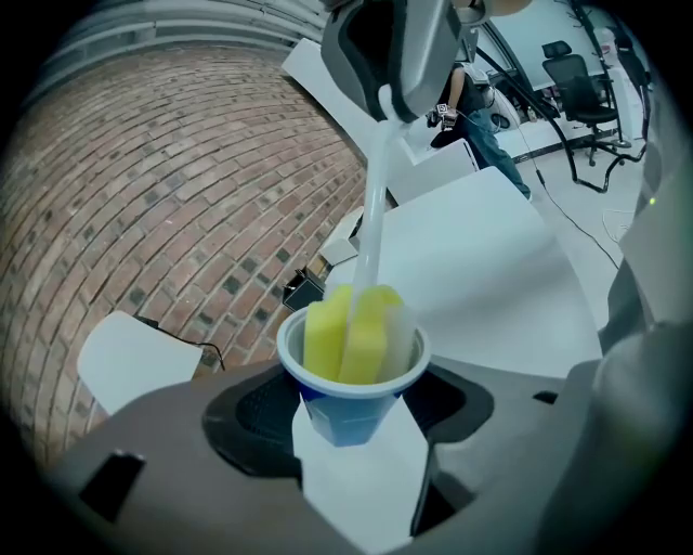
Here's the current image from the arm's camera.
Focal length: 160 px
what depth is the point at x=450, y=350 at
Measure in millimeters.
177 mm, roughly.
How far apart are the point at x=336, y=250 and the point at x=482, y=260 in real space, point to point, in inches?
I get 17.4 in.
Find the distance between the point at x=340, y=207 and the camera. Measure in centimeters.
Estimated at 78.6 cm.
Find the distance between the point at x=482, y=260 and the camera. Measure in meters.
That's 0.224 m.
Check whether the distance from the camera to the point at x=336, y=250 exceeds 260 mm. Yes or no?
yes
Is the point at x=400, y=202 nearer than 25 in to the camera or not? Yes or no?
no
